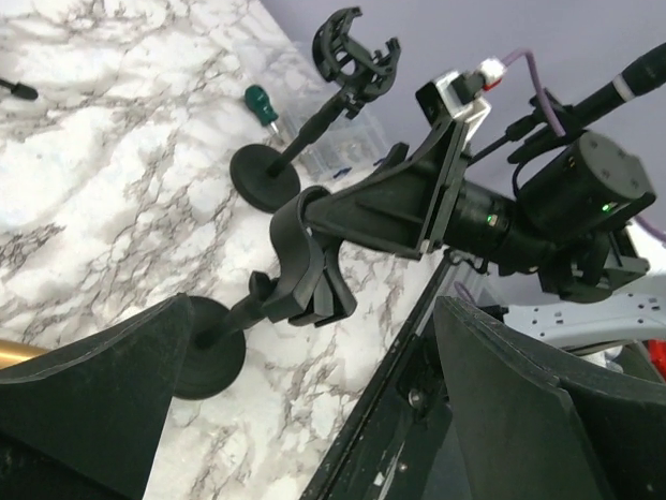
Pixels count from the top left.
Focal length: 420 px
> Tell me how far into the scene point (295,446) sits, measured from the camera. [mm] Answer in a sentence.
Point (295,446) sits 473 mm from the camera.
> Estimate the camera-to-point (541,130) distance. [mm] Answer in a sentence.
Relative to the camera, point (541,130) sits at a depth of 602 mm.
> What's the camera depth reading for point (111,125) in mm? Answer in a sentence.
The distance between the lens and point (111,125) is 493 mm.
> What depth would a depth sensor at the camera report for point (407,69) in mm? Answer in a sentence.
Looking through the camera, point (407,69) is about 759 mm away.
